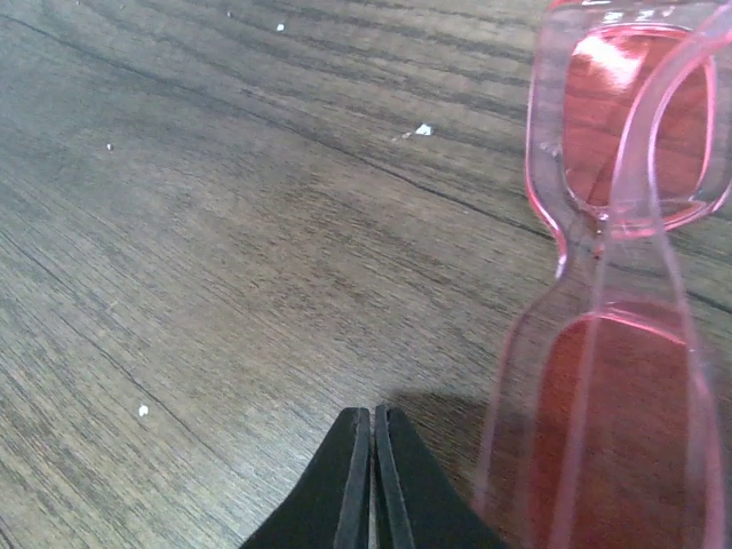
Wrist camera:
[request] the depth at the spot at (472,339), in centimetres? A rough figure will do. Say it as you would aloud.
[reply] Ten centimetres.
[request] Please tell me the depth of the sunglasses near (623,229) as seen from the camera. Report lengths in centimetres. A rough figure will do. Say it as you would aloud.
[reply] Ten centimetres.
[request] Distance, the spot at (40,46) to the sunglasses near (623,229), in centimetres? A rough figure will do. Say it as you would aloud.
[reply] Twenty-three centimetres.
